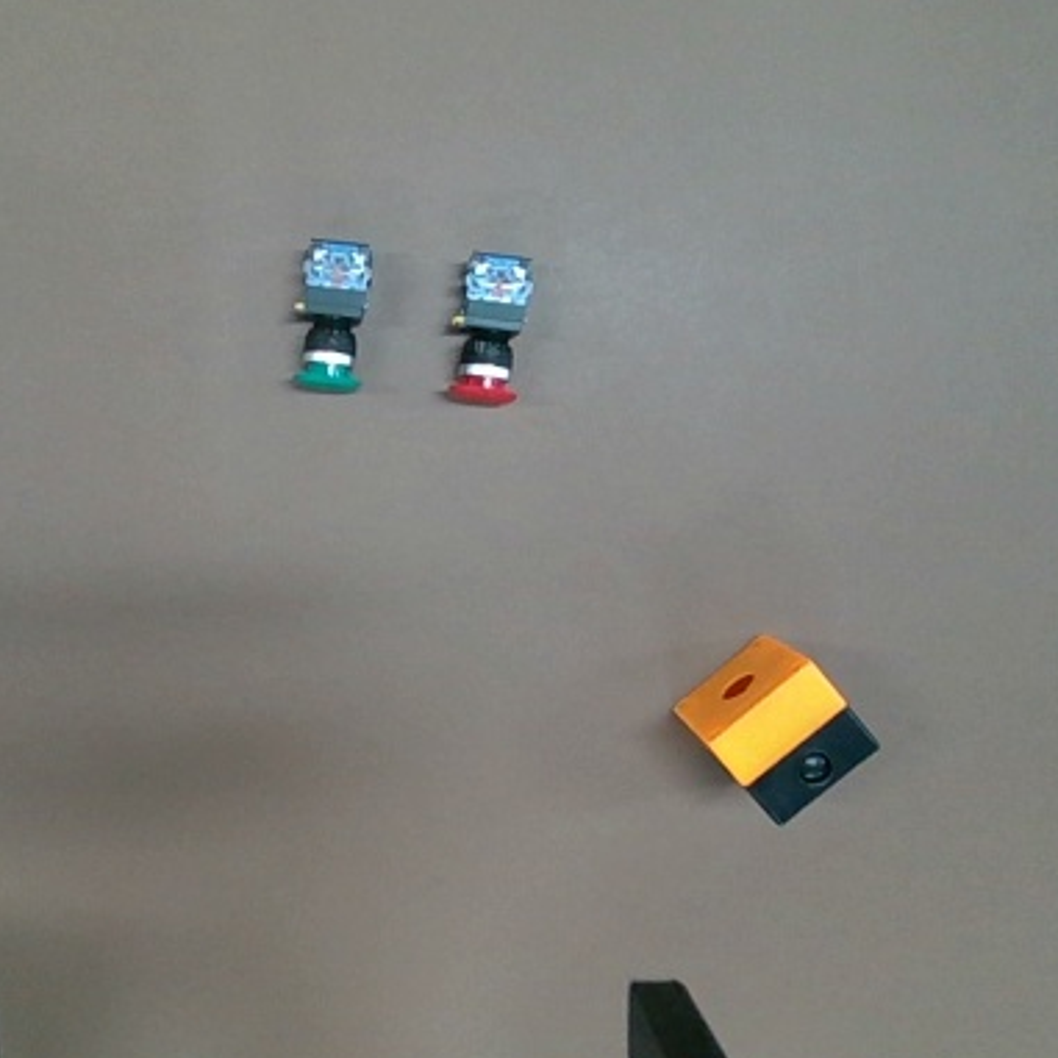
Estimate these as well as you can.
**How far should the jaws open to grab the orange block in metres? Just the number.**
0.072

